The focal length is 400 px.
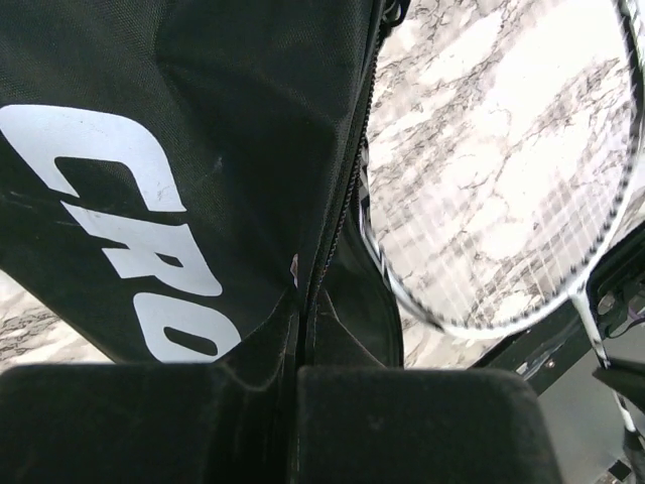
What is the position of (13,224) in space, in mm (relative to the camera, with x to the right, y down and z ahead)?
(-150, -11, 188)

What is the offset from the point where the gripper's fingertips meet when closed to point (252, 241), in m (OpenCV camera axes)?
(-0.034, -0.022, 0.070)

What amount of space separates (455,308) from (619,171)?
8.78 inches

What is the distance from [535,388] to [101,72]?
0.538 meters

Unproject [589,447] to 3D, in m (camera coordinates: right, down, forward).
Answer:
(0.430, 0.326, 0.636)

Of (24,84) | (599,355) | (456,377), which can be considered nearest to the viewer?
(456,377)

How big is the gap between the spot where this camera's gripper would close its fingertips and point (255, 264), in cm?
8.3

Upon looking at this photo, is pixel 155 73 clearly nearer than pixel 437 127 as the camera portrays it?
Yes

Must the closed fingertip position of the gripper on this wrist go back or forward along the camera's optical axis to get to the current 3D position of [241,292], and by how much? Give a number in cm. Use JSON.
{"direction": "forward", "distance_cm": 8.4}

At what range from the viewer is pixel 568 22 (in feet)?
0.968

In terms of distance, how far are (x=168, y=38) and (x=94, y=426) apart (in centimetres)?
18.8

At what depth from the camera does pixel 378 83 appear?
0.249 meters

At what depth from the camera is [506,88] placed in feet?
0.963

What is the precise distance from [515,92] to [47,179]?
1.022ft

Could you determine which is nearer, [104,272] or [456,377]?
[456,377]

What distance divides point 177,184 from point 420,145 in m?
0.168

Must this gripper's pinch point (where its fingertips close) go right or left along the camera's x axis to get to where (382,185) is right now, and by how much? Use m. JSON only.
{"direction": "right", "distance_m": 0.047}

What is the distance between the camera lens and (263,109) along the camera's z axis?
182mm

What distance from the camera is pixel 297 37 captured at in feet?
0.528

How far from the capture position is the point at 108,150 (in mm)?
188

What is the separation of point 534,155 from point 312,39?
25.3 centimetres

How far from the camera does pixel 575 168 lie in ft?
1.191

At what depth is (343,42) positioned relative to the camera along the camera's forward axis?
0.502 feet

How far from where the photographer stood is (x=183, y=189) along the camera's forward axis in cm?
20.4

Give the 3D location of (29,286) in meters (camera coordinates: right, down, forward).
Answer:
(-0.156, 0.021, 0.206)

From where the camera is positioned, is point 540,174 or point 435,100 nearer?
point 435,100

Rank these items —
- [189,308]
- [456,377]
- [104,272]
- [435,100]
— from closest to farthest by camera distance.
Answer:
[456,377] → [104,272] → [189,308] → [435,100]
